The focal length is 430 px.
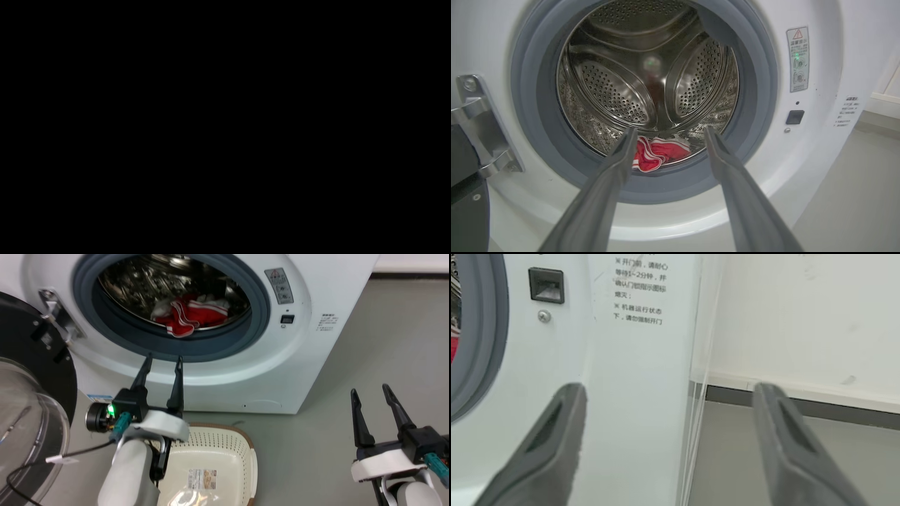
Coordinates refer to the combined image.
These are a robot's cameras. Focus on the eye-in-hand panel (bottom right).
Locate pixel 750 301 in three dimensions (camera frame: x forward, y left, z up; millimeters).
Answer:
(857, -149, 158)

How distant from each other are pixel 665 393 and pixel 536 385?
106 millimetres

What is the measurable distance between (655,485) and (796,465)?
24.8 cm

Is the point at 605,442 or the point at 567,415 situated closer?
the point at 567,415

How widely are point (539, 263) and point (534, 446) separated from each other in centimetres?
20.2

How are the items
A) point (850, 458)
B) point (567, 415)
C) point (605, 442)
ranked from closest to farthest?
point (567, 415)
point (605, 442)
point (850, 458)

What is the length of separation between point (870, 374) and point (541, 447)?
908mm

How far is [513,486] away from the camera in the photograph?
0.078 metres

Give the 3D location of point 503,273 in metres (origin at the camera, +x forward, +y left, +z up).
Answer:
(0.272, 0.113, 0.070)

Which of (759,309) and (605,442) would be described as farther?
(759,309)

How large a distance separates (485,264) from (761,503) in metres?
0.623

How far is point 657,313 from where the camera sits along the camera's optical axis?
246mm

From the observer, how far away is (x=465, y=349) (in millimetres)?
304

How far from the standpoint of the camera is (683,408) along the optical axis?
0.921 ft

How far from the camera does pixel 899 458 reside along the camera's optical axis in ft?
2.846

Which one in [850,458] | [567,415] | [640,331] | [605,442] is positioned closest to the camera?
[567,415]

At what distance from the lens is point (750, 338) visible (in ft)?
2.966

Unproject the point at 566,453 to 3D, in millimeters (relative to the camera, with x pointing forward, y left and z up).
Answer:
(91, 24, -16)

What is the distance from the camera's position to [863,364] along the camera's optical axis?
881 mm

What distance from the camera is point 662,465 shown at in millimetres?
311

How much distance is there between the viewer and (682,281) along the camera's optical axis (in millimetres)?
233

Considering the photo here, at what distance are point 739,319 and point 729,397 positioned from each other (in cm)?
19.5

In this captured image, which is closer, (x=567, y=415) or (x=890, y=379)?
(x=567, y=415)
